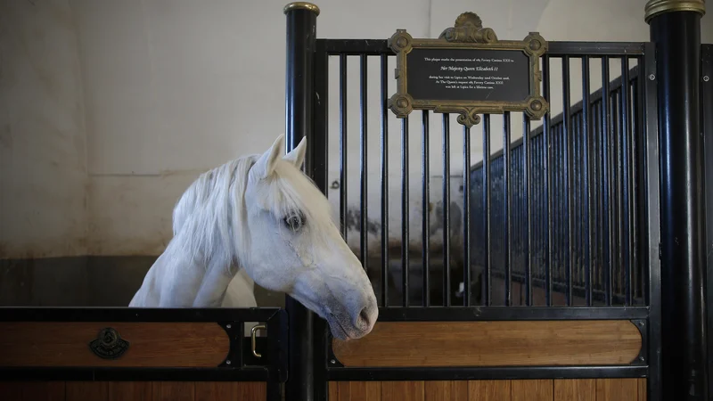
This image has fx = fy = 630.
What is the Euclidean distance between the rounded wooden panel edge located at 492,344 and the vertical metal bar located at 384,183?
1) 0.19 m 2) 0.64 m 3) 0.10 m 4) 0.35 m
2
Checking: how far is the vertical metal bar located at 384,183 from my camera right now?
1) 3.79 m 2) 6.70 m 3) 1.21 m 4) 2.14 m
4
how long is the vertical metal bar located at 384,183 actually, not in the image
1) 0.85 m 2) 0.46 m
1
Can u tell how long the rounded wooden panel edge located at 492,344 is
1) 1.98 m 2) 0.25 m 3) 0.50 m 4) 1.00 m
4
